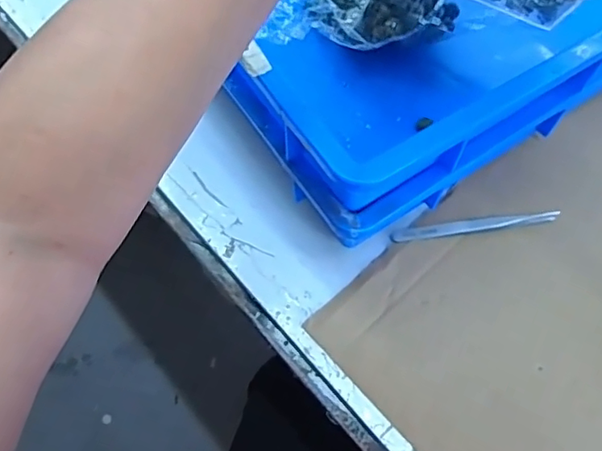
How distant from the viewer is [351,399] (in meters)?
0.395

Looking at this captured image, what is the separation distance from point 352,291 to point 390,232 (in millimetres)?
59

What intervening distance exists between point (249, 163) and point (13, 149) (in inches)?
10.68

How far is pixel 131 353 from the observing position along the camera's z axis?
1150 mm

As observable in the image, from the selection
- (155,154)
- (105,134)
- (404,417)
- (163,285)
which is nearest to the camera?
(105,134)

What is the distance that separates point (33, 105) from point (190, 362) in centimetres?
102.7

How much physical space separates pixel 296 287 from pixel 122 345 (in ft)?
2.720

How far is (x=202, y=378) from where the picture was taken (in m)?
1.177

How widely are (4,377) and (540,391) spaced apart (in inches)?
13.23

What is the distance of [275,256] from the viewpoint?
439mm

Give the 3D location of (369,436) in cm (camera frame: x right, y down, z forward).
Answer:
(4.8, 14.6, 39.0)

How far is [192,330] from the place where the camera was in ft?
3.865

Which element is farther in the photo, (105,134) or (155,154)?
(155,154)

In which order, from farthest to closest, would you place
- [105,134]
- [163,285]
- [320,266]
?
[163,285]
[320,266]
[105,134]

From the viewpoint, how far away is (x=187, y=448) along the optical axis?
1152mm

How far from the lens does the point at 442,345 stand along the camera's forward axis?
40.3 cm

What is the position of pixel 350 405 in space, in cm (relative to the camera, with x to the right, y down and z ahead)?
(3.5, 12.6, 39.4)

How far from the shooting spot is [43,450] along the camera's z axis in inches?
42.18

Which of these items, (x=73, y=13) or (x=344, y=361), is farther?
(x=344, y=361)

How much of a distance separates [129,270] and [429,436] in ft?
2.848

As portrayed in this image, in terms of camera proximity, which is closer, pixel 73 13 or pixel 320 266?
pixel 73 13

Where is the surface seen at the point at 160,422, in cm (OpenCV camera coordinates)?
(-28.7, 40.3, 115.2)

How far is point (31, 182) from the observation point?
0.694 ft
